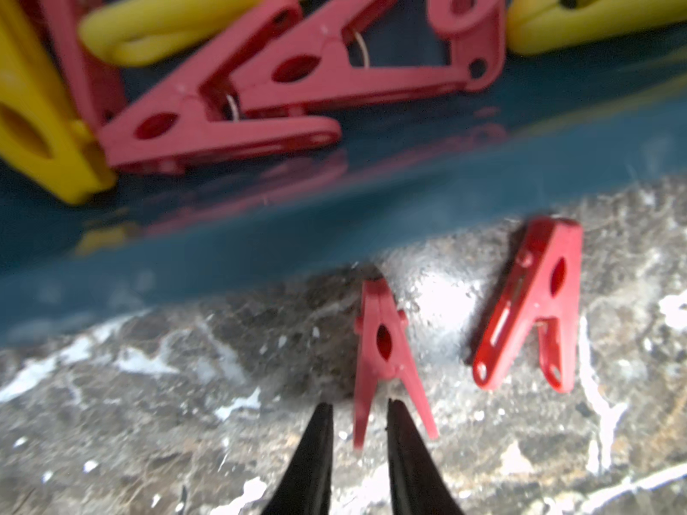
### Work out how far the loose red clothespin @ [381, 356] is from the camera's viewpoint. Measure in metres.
0.088

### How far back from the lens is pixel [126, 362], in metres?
0.102

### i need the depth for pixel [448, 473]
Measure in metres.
0.117

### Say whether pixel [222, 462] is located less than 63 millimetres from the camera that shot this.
No.

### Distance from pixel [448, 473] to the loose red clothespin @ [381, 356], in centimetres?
6.9

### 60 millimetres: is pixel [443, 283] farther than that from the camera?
Yes.

